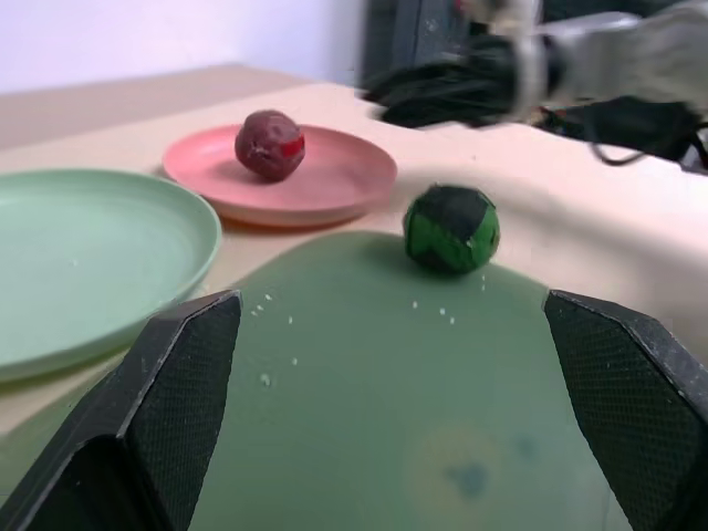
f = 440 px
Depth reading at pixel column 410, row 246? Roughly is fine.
It's about 27 centimeters away.
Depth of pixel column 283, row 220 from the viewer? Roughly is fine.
Approximately 30 centimeters.
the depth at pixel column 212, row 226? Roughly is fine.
It's 27 centimeters away.
